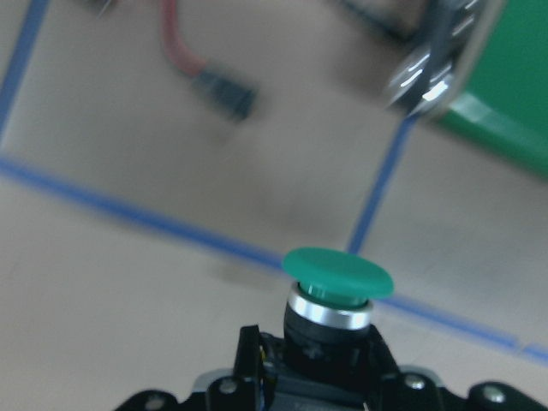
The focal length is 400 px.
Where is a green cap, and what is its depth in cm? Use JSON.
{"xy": [337, 278], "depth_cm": 13.6}
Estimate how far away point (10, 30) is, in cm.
22.8
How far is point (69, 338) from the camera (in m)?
0.257
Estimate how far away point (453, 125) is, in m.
0.228
